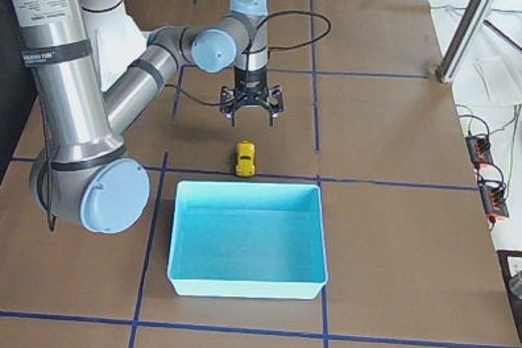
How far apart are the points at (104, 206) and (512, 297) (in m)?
0.90
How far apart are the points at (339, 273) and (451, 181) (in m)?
0.40
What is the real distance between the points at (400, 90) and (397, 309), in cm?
68.2
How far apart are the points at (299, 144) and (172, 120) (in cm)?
35.8
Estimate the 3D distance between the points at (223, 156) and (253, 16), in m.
0.41
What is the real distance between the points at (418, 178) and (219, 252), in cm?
54.8
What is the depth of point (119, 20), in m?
1.32
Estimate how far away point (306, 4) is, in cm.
165.9
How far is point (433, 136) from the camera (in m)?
1.32
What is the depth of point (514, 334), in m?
1.01
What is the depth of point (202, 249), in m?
1.12
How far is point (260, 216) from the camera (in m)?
1.17
